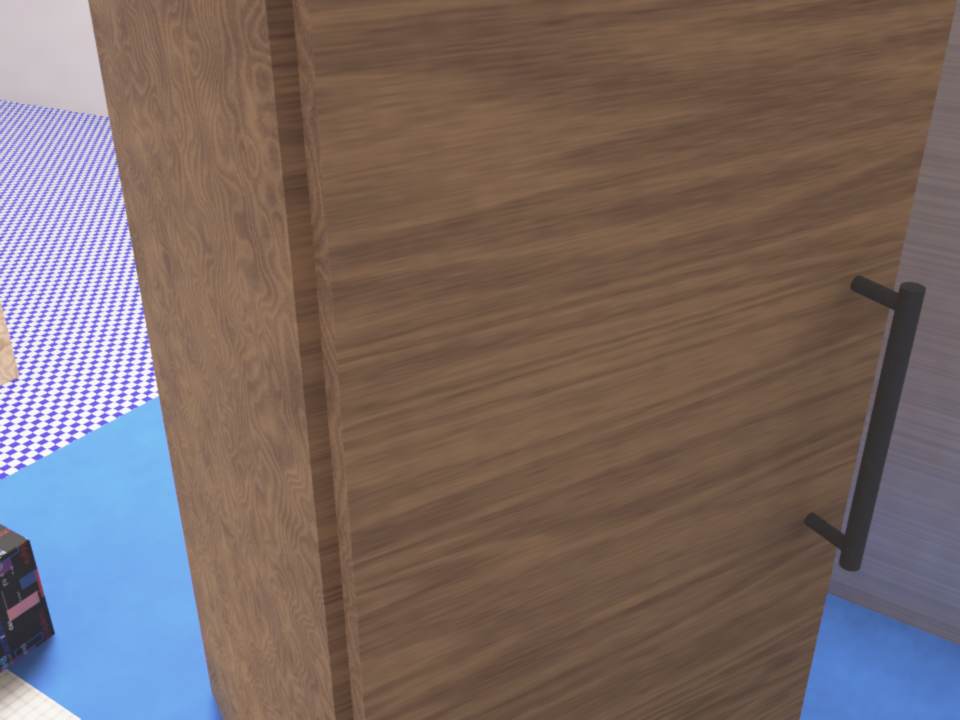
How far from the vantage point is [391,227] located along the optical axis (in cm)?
33.8

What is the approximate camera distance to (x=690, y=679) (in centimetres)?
55.6

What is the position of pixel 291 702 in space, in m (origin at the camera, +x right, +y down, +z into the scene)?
(-0.097, 0.176, 0.521)

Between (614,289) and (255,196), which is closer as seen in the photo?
(255,196)

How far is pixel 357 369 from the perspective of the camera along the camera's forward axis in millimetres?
355

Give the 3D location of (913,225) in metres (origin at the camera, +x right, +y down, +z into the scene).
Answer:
(0.303, -0.094, 0.710)

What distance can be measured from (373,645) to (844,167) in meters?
0.29

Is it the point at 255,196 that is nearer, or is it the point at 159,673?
the point at 255,196

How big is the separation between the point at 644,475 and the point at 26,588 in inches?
21.96

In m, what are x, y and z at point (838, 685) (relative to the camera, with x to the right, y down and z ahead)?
(0.277, 0.252, 0.786)

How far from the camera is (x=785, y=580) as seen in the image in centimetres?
56.3

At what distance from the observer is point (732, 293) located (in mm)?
439

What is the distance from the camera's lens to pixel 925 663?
2.643 feet

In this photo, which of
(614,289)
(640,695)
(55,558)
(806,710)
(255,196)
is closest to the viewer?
(255,196)

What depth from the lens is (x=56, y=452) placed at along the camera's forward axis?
106.3 centimetres

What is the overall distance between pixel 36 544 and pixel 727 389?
0.72 metres

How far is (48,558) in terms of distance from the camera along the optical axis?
91.6 cm

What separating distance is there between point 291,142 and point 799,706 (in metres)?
0.50

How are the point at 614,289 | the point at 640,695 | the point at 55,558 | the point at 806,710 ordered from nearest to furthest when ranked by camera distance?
the point at 614,289, the point at 640,695, the point at 806,710, the point at 55,558

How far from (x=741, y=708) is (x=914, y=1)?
1.305ft

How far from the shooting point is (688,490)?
0.48 meters

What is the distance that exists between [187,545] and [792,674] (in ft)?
1.33

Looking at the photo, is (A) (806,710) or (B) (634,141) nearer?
(B) (634,141)
